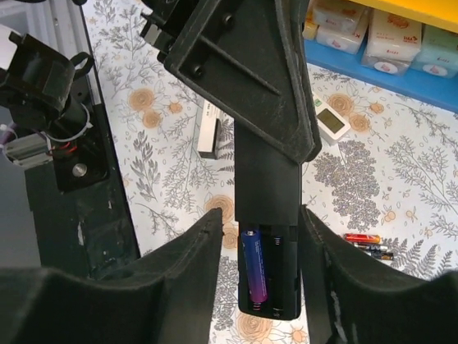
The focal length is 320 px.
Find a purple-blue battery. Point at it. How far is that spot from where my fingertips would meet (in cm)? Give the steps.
Where the fingertips would meet: at (259, 215), depth ≈ 14.9 cm
Purple-blue battery: at (250, 237), depth ≈ 17.4 cm
Ahead = object depth - fingertip depth = 17.4 - 14.9 = 2.5 cm
Right of the fingertips ≈ -0.5 cm
Down from the fingertips ≈ 1.5 cm
Total distance = √(ahead² + right² + down²) = √(2.5² + (-0.5)² + 1.5²) = 3.0 cm
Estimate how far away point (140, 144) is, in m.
0.466
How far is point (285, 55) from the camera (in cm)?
16.1
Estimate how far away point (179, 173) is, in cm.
44.9
